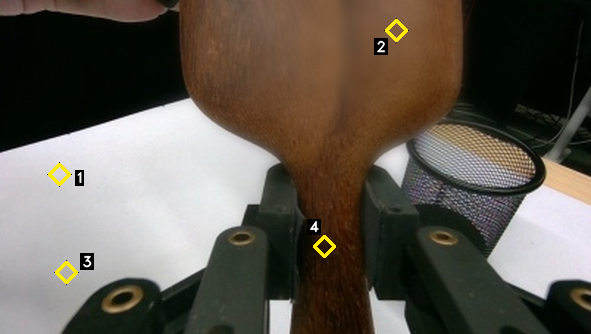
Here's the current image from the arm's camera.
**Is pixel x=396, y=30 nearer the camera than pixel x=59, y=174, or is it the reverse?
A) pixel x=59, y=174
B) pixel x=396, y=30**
B

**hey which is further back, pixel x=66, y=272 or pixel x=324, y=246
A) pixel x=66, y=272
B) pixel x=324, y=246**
A

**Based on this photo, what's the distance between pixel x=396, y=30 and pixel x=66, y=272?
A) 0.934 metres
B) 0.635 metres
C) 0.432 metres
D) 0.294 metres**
D

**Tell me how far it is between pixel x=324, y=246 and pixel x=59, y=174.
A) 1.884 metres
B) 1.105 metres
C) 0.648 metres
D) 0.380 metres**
D

